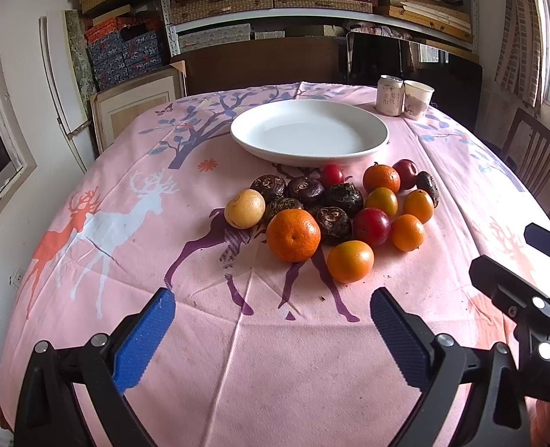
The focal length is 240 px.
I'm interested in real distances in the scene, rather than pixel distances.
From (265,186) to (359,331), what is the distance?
179 mm

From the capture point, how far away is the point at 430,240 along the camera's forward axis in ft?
0.715

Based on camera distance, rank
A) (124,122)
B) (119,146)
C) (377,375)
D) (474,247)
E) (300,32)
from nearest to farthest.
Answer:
(377,375)
(474,247)
(119,146)
(300,32)
(124,122)

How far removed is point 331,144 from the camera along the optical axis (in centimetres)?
35.8

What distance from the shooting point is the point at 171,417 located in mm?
118

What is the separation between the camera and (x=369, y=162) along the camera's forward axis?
0.325m

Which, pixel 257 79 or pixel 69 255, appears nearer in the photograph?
pixel 69 255

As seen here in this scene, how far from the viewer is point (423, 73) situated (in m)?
1.693

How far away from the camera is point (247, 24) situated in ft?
3.052

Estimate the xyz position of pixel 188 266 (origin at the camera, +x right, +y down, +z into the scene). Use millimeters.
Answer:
(-84, 42, 219)

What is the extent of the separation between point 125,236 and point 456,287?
0.364 metres

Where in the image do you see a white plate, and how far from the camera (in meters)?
(309,132), 0.393 meters

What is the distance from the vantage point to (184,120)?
19.75 inches

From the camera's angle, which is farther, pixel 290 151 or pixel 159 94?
pixel 159 94

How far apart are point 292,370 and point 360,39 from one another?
132.5 centimetres

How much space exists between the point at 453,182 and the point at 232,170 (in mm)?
332

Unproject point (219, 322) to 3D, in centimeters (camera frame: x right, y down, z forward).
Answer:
(-4.5, 8.0, 17.8)

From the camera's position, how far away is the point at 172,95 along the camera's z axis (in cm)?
105.5
